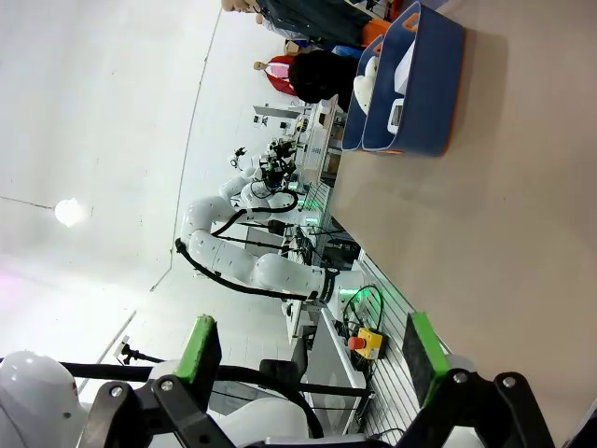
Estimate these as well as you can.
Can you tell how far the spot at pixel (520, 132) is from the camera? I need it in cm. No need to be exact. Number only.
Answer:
34
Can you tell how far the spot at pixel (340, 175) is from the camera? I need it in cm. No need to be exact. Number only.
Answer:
130
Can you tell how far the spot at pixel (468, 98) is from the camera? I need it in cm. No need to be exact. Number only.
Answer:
46
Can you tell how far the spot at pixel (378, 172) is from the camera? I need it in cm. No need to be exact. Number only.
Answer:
85
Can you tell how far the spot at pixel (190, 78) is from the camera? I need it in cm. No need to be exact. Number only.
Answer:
404
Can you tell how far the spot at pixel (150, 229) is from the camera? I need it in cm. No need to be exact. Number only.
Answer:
454
